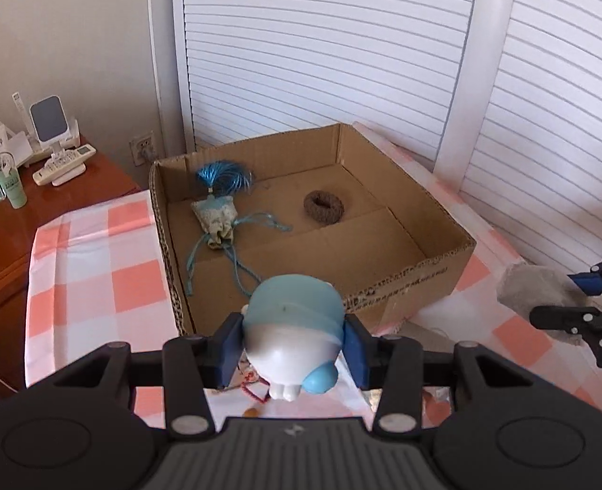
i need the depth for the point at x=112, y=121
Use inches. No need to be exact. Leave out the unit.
33
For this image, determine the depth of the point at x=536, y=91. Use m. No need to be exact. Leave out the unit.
0.35
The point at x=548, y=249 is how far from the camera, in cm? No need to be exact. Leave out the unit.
44
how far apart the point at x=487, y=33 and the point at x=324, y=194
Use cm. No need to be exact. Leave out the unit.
30
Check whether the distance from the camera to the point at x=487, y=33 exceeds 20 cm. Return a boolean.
true
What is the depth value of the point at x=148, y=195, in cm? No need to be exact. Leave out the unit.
43
